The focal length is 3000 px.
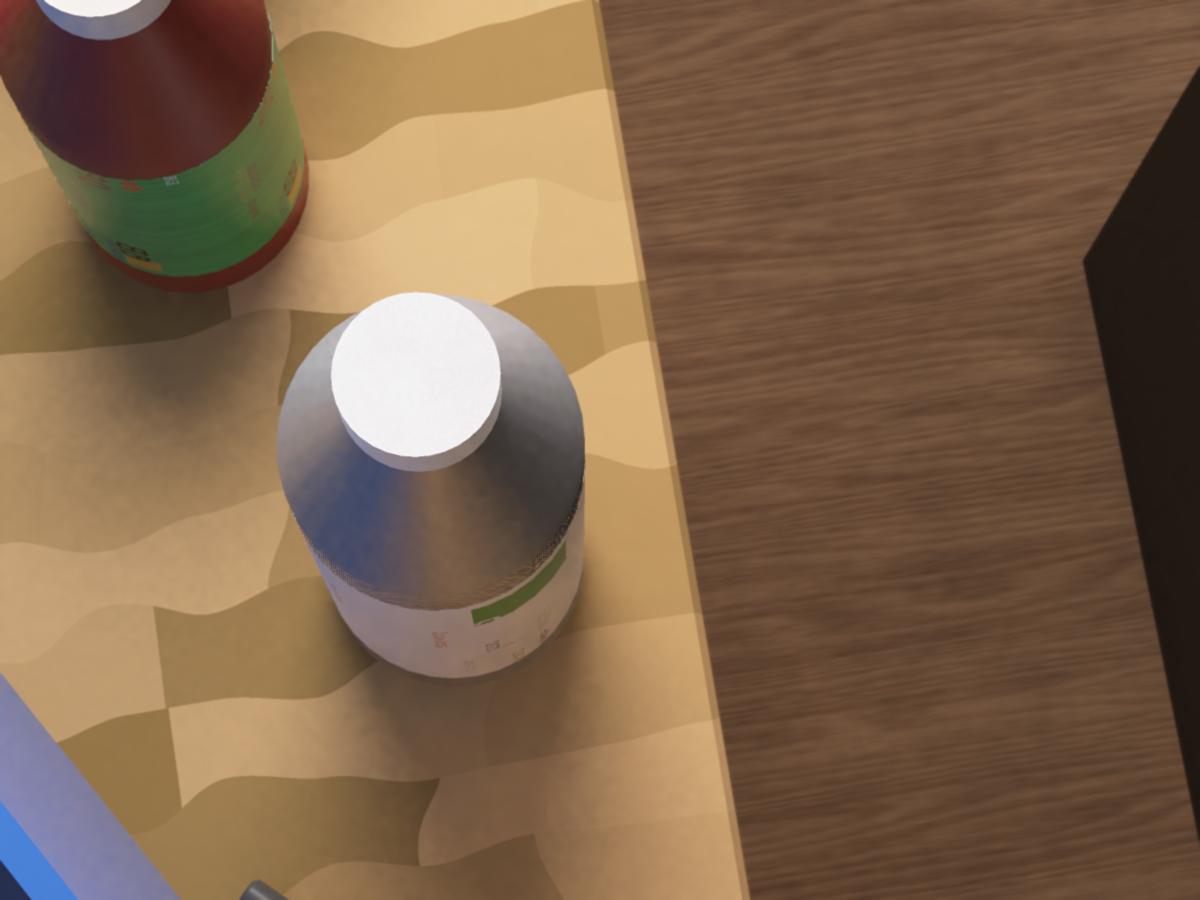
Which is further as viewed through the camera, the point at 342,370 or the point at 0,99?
the point at 0,99

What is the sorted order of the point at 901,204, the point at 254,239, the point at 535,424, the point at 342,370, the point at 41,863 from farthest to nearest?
the point at 901,204 > the point at 254,239 > the point at 535,424 > the point at 342,370 > the point at 41,863

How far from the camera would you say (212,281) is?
722mm

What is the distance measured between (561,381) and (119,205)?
129mm

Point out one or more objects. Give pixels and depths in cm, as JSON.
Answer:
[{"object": "bottle", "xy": [439, 484], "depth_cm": 55.5}]

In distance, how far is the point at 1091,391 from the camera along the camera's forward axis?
1638mm

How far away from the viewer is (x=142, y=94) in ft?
2.010

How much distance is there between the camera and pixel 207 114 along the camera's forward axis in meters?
0.624

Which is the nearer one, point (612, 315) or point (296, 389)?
point (296, 389)

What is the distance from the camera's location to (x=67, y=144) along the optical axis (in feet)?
2.053

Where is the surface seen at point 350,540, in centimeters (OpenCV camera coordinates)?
(-4.8, 1.7, 57.5)

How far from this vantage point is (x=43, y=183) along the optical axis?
0.735 metres

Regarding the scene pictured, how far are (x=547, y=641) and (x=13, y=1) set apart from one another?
19.4cm

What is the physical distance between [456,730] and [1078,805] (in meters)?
0.937

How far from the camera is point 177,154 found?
63.0cm

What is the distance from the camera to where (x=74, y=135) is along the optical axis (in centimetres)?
62.3

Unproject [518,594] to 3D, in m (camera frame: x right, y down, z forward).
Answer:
(-0.017, 0.029, 0.612)

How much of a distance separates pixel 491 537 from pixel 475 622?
53 millimetres
